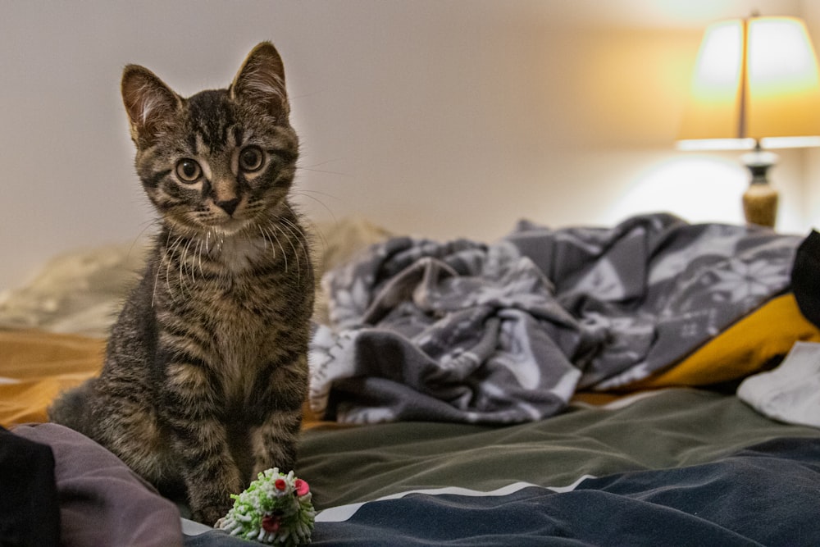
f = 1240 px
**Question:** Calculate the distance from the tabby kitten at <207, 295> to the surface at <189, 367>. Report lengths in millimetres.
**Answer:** Estimated: 40mm.

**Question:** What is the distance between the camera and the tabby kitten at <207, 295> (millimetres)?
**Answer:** Somewhere near 676mm.

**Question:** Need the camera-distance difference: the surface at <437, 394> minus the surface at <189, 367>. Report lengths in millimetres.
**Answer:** The surface at <437, 394> is farther by 177mm.

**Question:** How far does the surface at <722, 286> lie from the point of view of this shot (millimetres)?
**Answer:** About 935mm from the camera.

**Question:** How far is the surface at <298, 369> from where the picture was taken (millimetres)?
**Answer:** The camera is 696mm from the surface at <298, 369>.

